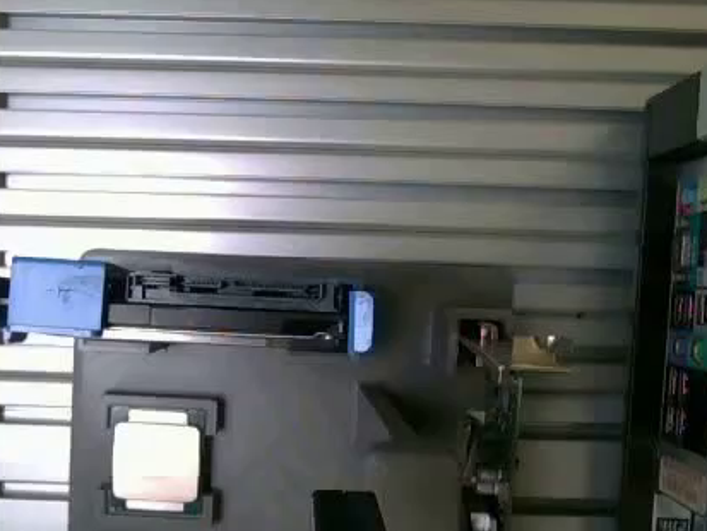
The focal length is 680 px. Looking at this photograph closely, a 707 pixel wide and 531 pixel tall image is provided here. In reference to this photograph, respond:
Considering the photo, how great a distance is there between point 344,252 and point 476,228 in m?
0.068

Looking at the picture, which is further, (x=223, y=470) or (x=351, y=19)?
(x=351, y=19)

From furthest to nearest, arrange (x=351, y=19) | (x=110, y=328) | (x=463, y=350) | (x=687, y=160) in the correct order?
(x=351, y=19) > (x=687, y=160) > (x=463, y=350) > (x=110, y=328)

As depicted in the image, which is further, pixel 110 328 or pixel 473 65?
pixel 473 65

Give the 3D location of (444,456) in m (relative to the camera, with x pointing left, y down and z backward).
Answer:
(-0.027, 0.057, -0.199)

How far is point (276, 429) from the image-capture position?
1.084ft

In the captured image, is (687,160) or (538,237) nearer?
(687,160)

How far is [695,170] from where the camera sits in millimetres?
322

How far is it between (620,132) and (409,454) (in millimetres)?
235

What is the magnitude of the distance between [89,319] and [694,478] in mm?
266

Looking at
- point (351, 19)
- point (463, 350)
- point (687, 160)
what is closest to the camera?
point (463, 350)

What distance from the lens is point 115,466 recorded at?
31.1cm

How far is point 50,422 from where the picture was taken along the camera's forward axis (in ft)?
1.091

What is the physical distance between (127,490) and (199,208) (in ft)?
0.474

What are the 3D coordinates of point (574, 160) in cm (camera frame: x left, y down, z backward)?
(-11.1, -5.3, -35.8)

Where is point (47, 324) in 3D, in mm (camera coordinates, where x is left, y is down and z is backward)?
(83, 16, -175)

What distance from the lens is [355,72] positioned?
0.352 meters

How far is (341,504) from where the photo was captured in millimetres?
141

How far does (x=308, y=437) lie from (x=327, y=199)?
0.120 meters

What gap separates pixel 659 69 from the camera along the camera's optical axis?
0.361m

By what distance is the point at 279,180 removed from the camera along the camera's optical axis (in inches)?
13.62

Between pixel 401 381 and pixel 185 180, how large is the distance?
0.487 ft

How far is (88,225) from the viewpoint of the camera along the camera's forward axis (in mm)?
337
